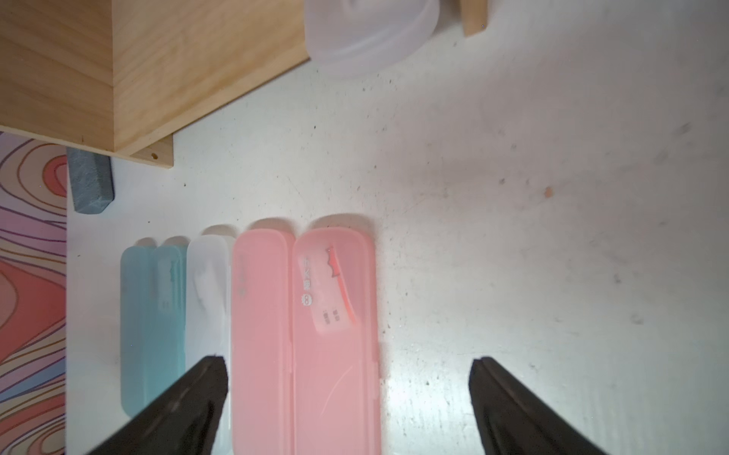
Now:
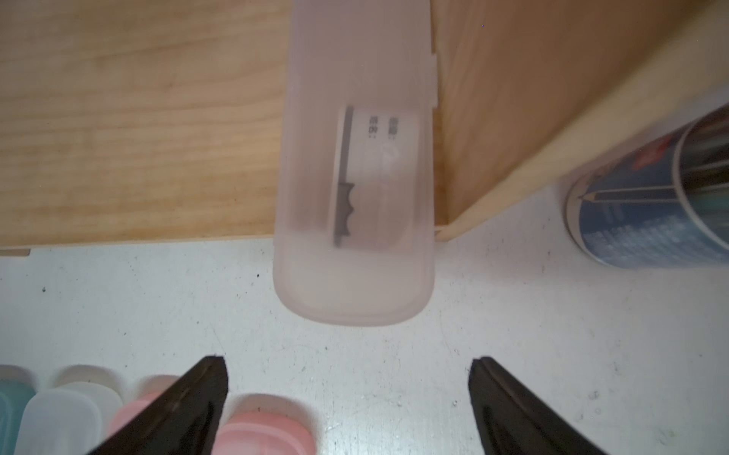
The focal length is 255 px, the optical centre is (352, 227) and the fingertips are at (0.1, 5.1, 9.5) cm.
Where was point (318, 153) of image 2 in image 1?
out of view
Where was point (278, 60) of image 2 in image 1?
out of view
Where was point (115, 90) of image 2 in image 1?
out of view
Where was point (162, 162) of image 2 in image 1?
[229, 26]
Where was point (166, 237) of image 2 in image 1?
[240, 77]
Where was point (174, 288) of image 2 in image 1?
[258, 157]
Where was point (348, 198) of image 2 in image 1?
out of view
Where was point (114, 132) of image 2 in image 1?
[198, 22]
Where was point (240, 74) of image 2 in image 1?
out of view
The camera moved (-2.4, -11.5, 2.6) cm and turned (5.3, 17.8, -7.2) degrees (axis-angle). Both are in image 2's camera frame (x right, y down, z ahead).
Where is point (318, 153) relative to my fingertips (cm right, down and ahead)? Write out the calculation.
Match in image 1: out of view, so can't triangulate
Depth ≈ 12.8 cm
Right of the camera ≈ -1.7 cm
Down from the camera ≈ -3.4 cm
Offset = (right, down, depth) - fingertips = (-1.7, -3.4, 12.8) - (0.1, 5.1, 9.5) = (-1.8, -8.5, 3.3) cm
Would closing now pinch that exact spot? no
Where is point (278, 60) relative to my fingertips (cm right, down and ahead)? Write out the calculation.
Match in image 1: out of view, so can't triangulate
Depth ≈ 16.0 cm
Right of the camera ≈ -4.6 cm
Down from the camera ≈ -9.8 cm
Offset = (right, down, depth) - fingertips = (-4.6, -9.8, 16.0) - (0.1, 5.1, 9.5) = (-4.7, -14.9, 6.5) cm
Would closing now pinch that exact spot? no
